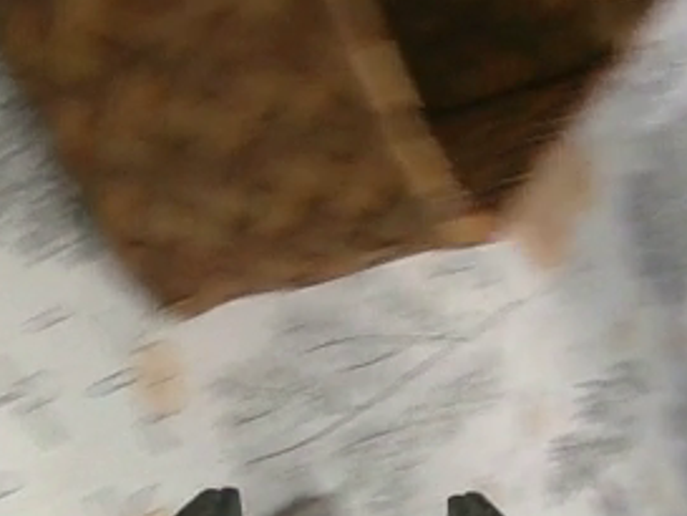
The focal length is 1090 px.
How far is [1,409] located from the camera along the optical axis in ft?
0.645

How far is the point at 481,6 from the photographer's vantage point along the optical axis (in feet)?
0.931

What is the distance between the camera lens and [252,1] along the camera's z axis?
0.182m

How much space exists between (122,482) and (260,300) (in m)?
0.060

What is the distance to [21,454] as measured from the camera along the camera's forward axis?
0.199 meters

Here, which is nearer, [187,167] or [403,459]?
[187,167]

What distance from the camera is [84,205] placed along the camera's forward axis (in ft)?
0.726

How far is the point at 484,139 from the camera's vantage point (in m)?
0.266

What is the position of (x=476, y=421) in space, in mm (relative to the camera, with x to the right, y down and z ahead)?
(40, 50, 325)

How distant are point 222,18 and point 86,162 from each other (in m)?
0.046

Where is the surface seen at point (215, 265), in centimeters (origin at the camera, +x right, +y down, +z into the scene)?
(-2.5, 0.2, 21.5)

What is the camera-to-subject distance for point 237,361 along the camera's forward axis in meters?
0.248

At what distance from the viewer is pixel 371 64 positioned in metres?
0.179

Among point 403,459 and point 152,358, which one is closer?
point 152,358

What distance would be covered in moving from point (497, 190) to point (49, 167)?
0.289ft

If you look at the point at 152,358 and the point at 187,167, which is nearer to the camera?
the point at 187,167

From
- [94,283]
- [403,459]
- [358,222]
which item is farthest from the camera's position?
[403,459]

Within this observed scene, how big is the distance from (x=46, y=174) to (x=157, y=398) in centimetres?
5.1

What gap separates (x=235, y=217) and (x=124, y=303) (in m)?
0.036

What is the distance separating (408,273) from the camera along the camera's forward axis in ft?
1.016

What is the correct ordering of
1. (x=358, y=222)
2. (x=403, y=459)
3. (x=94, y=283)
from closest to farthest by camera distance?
(x=358, y=222)
(x=94, y=283)
(x=403, y=459)

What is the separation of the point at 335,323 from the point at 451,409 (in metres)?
0.057

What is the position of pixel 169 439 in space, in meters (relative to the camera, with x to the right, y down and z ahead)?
(-0.037, 0.039, 0.227)
